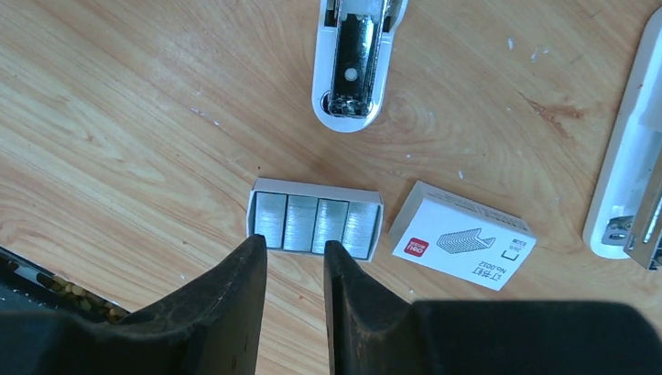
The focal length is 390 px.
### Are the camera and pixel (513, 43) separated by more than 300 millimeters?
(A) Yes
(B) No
B

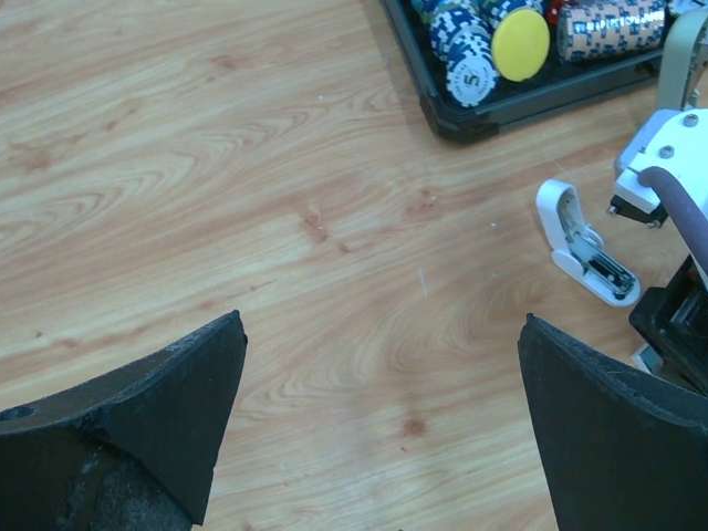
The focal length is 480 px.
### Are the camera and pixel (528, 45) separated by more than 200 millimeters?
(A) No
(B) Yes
B

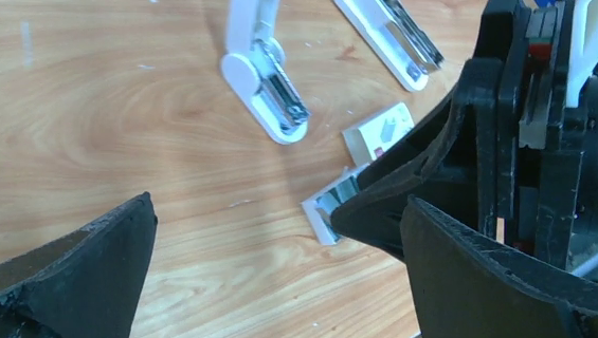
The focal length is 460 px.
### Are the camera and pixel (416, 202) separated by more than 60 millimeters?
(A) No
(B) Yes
B

